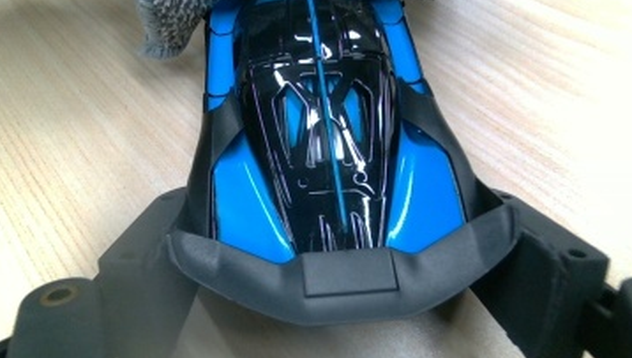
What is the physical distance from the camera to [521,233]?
0.229ft

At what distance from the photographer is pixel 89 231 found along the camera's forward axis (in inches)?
4.23

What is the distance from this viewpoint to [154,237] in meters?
0.066

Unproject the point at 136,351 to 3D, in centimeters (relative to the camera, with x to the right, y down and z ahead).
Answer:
(-3.1, 3.0, 6.4)

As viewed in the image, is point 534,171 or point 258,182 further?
point 534,171

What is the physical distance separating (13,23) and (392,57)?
16.0 centimetres

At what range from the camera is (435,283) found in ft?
0.202

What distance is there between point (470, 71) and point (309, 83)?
88 mm

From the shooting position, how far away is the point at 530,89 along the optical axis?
0.141 metres

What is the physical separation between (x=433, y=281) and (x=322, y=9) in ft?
0.220

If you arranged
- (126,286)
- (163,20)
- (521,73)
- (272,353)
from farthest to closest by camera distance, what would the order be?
(521,73)
(163,20)
(272,353)
(126,286)

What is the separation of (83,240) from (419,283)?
94 millimetres

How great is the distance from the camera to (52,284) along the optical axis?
0.058 m

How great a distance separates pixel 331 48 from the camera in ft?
0.284

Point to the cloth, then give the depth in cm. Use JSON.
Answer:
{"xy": [179, 4], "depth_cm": 10.4}

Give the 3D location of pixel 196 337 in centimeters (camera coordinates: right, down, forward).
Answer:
(-3.0, 4.0, 9.4)

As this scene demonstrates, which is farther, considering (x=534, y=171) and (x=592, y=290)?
(x=534, y=171)

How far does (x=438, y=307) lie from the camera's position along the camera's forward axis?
0.327 feet
